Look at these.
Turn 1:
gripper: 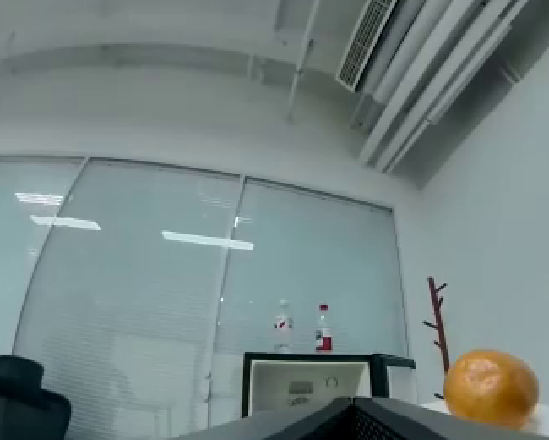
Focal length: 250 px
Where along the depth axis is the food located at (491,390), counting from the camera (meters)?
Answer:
~0.11 metres
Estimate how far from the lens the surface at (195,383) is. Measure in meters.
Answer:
~1.04 metres
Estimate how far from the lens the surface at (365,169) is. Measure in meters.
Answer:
~1.91 metres
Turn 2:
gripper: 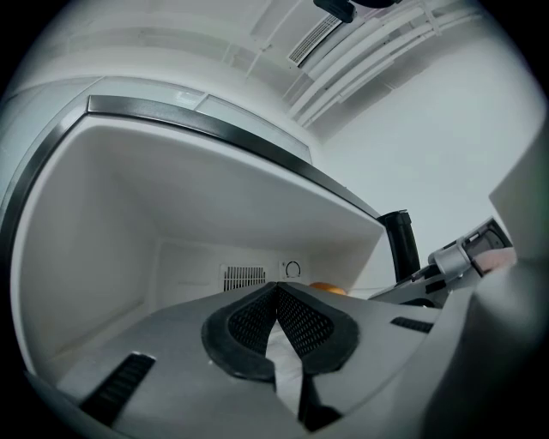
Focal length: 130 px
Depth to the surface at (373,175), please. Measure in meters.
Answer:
~0.90 metres
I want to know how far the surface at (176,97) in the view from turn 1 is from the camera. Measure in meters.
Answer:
~2.10 metres
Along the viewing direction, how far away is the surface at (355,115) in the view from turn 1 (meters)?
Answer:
~2.10 metres
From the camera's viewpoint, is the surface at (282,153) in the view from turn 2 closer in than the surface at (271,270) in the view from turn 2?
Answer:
Yes
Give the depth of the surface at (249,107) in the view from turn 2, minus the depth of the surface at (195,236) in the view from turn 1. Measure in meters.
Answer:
-0.53 metres
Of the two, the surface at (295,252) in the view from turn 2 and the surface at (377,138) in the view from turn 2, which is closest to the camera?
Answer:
The surface at (295,252) in the view from turn 2
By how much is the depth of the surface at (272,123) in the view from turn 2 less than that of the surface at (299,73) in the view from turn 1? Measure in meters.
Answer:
0.73 metres
